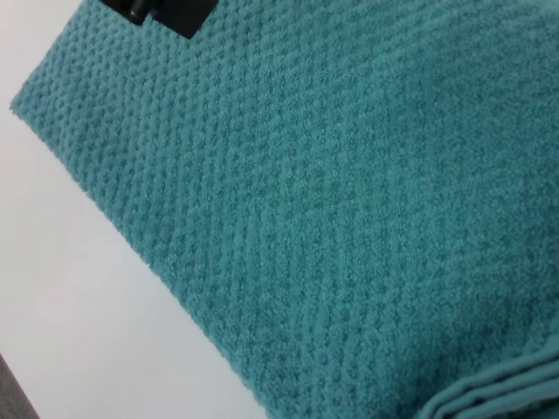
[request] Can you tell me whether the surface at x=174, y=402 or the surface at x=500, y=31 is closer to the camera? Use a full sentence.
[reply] When the surface at x=174, y=402 and the surface at x=500, y=31 are compared by distance to the camera, the closer is the surface at x=500, y=31.
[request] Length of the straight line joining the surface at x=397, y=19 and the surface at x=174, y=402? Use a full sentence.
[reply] Measured point to point, the surface at x=397, y=19 and the surface at x=174, y=402 are 188 mm apart.
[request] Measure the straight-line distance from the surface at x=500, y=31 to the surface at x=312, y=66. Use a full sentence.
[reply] The surface at x=500, y=31 and the surface at x=312, y=66 sit about 72 mm from each other.
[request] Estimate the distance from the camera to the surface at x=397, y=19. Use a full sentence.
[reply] The depth of the surface at x=397, y=19 is 215 mm.
